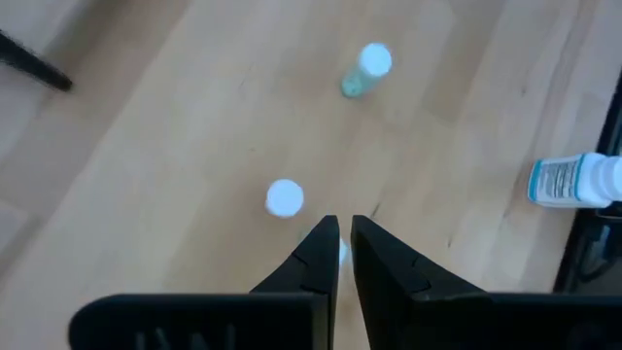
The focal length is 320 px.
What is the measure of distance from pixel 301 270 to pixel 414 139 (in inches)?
11.09

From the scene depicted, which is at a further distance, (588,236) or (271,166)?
(588,236)

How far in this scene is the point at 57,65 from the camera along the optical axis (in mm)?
251

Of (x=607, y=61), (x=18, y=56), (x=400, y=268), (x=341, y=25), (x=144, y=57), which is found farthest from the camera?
(x=607, y=61)

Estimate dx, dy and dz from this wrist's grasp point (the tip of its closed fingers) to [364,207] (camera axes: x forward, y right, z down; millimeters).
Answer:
(193, 39, 9)

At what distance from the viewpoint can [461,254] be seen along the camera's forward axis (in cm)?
32.3

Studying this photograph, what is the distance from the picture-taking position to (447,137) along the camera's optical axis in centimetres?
33.0

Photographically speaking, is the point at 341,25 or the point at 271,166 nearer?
the point at 271,166

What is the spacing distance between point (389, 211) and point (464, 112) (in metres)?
0.139

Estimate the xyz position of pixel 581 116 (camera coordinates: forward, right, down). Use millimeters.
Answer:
(379, 326, -76)

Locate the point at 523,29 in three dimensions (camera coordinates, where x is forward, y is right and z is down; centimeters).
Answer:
(36.8, 24.8, -17.6)

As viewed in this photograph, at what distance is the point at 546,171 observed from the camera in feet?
1.087

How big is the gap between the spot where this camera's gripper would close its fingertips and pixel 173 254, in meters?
0.201

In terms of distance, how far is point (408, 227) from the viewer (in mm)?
311

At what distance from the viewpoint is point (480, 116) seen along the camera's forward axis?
34.3 cm

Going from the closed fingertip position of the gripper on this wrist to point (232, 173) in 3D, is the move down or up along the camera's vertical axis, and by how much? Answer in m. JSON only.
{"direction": "up", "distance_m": 0.023}

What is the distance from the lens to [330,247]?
79 millimetres

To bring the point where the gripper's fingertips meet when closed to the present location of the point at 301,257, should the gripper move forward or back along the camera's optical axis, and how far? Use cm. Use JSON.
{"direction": "back", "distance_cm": 3.7}

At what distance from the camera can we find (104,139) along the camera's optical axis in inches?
10.02

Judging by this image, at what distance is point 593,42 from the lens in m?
0.394

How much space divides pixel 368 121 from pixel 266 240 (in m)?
0.150

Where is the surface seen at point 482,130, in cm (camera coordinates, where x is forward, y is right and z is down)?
(34.2, 18.4, -5.2)

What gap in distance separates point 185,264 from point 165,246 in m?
0.022

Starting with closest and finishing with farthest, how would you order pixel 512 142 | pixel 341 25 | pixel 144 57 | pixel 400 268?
pixel 400 268 < pixel 144 57 < pixel 341 25 < pixel 512 142

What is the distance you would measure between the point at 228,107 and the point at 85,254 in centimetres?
16.5

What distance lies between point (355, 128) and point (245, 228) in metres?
0.140

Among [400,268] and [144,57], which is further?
[144,57]
